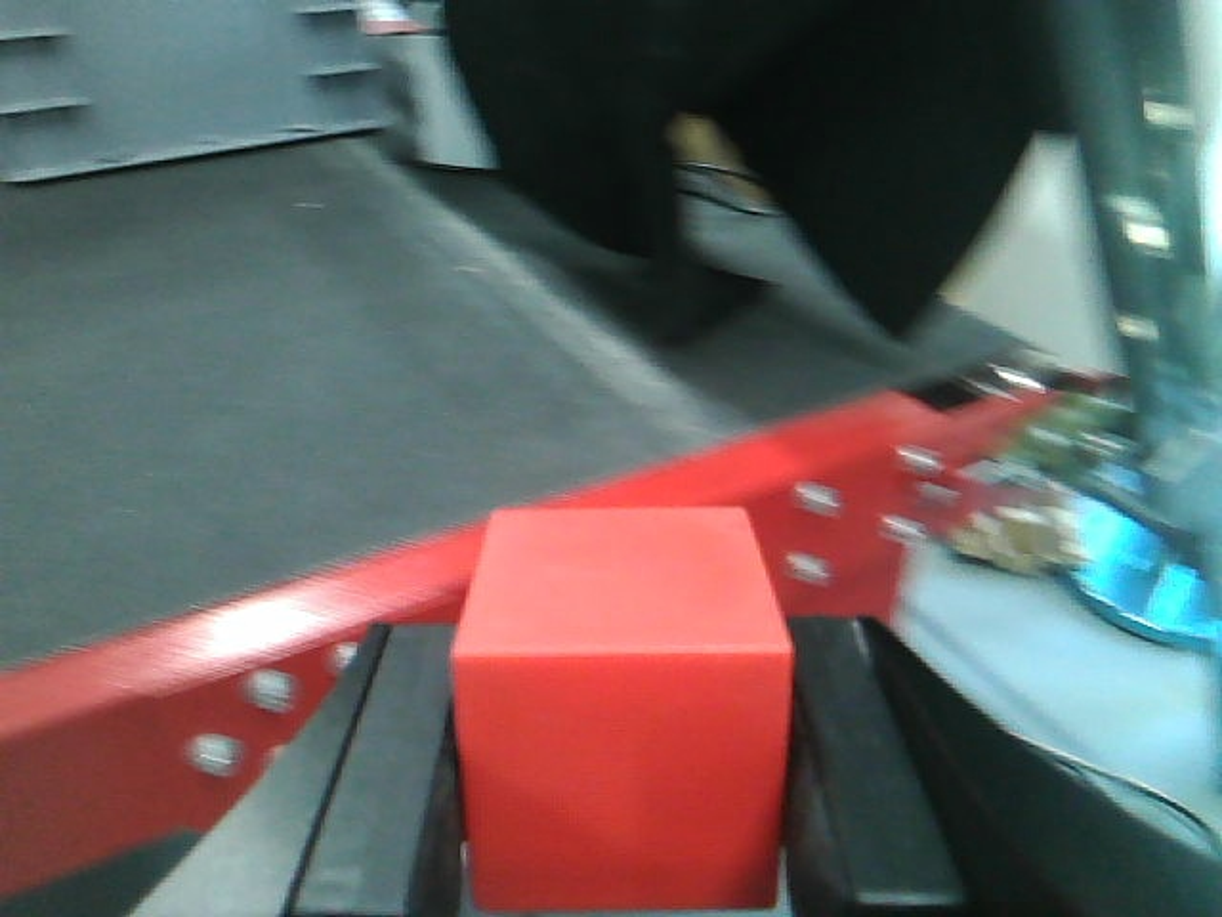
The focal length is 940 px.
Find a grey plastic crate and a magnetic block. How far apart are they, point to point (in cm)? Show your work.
Grey plastic crate: at (111, 85), depth ≈ 97.3 cm
Magnetic block: at (625, 650), depth ≈ 9.4 cm
Gap across the image ≈ 63.1 cm
Depth gap = 97.3 - 9.4 = 87.9 cm
Distance = √(gap across the image² + depth gap²) = √(63.1² + 87.9²) = 108.2 cm
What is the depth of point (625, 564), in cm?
11.0
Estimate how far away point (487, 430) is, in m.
0.646
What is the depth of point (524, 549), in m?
0.114
